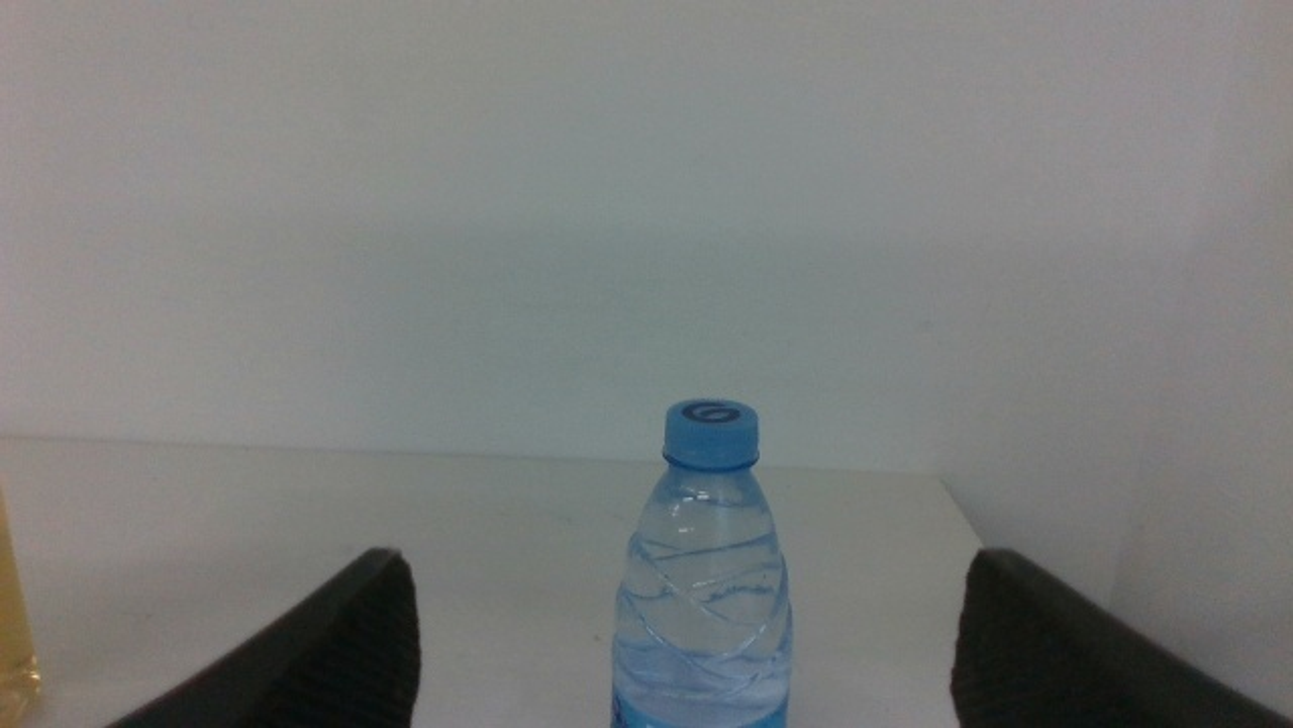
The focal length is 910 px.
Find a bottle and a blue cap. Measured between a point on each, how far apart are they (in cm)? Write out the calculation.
Bottle: pixel (702, 599), depth ≈ 29.9 cm
Blue cap: pixel (712, 425), depth ≈ 29.9 cm
Offset across the image ≈ 5.7 cm
Depth offset = 29.9 - 29.9 = 0.0 cm
Total distance = √(offset across the image² + depth offset²) = √(5.7² + 0.0²) = 5.7 cm
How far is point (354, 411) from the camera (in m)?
0.657
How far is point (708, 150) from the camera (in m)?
0.580
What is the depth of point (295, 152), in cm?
59.4
